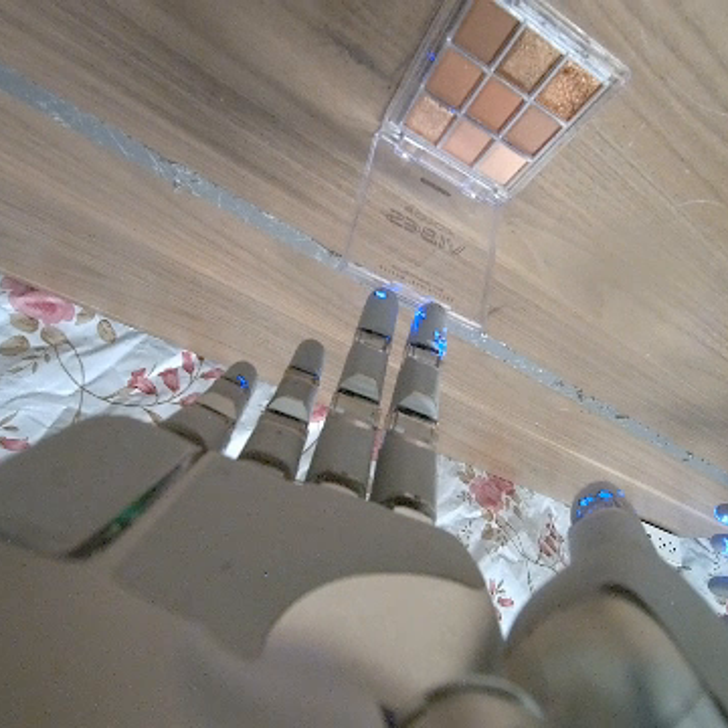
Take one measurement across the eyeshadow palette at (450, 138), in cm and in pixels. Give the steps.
Physical size ~ 7.0 cm
Edge pixels: (390, 103), (526, 184)
Size in pixels = sqrt((526 - 390)**2 + (184 - 103)**2) = 158 px
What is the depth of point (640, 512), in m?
0.704
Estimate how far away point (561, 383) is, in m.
0.386
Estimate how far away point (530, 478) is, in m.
0.664
